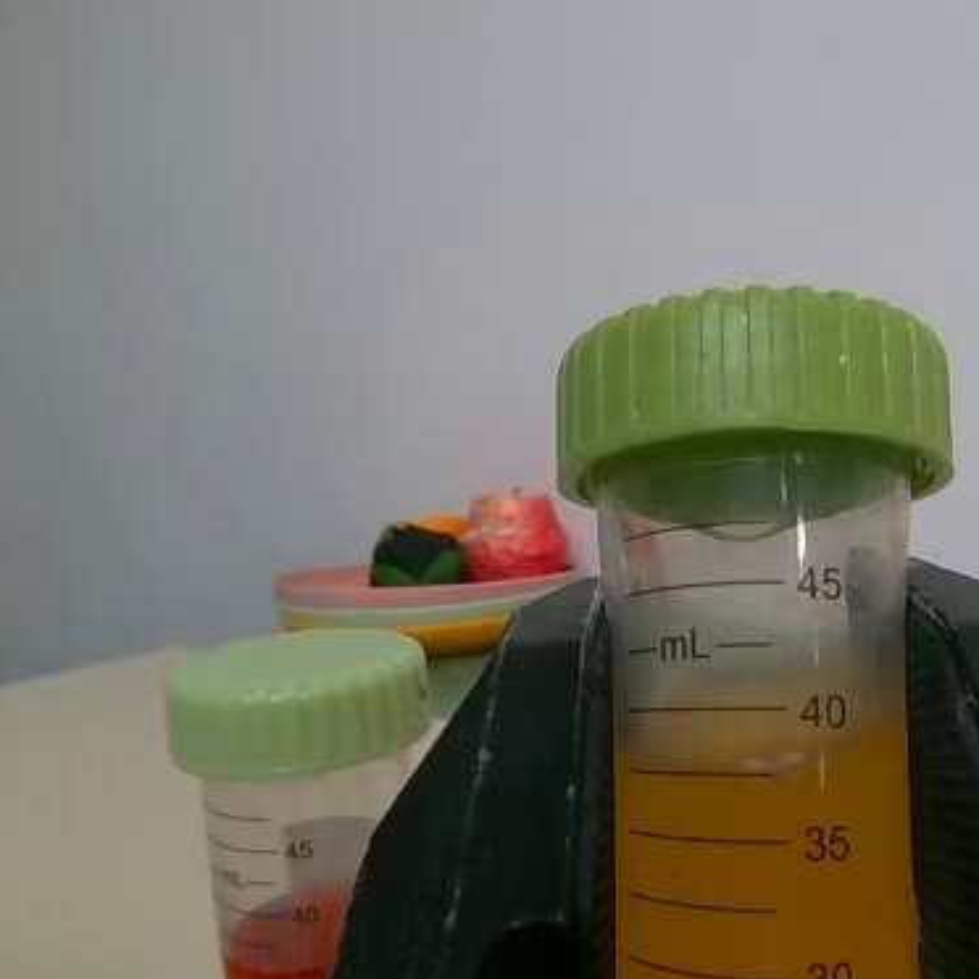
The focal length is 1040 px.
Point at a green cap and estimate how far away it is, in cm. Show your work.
Location: (277, 706)
Opposite edges: (170, 713), (427, 695)
Apparent size = sqrt((427 - 170)^2 + (713 - 695)^2) = 258 px
Physical size ≈ 3.3 cm
Distance = focal length * physical size / apparent size = 1040 * 3.3 / 258 = 13.3 cm
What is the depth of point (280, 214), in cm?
80.6
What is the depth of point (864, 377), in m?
0.08
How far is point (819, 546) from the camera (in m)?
0.08
